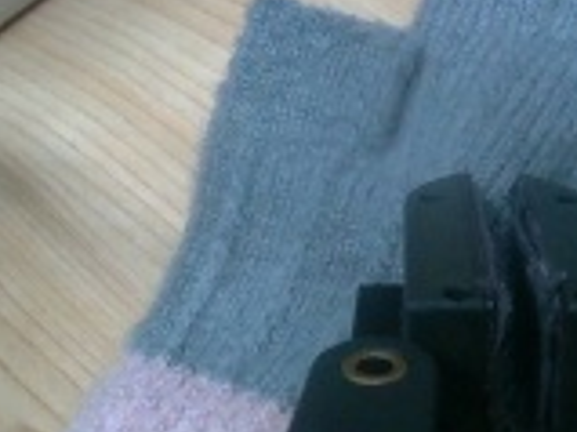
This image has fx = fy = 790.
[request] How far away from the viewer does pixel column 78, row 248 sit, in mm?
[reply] 215 mm
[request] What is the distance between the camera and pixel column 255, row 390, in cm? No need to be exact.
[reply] 16 cm
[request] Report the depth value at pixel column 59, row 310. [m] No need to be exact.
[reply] 0.21 m
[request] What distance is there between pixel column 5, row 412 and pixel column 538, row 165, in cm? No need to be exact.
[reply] 14 cm
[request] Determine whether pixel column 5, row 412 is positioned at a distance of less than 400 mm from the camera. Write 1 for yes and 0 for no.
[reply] 1
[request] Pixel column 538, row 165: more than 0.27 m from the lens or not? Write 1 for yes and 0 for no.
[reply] 0
